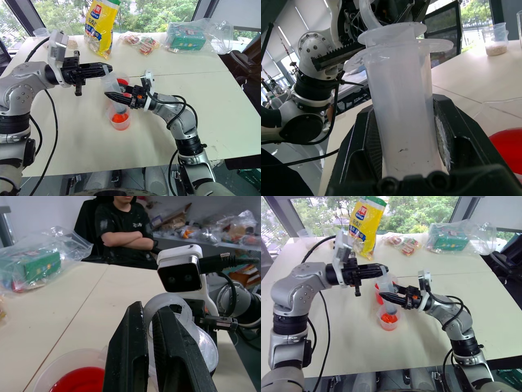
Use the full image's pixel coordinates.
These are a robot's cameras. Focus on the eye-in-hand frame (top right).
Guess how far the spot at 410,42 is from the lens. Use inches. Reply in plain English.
Looks like 2.8 inches.
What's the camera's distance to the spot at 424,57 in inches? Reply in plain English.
Roughly 3.0 inches.
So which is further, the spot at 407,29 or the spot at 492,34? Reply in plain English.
I'd go with the spot at 492,34.
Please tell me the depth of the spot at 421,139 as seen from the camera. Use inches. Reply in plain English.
The spot at 421,139 sits about 3.2 inches away.
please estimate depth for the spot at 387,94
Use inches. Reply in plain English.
I'd say 3.1 inches.
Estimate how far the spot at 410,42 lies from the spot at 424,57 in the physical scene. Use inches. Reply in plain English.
Around 0.4 inches.
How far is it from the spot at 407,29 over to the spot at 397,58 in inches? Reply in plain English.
Straight line: 0.6 inches.
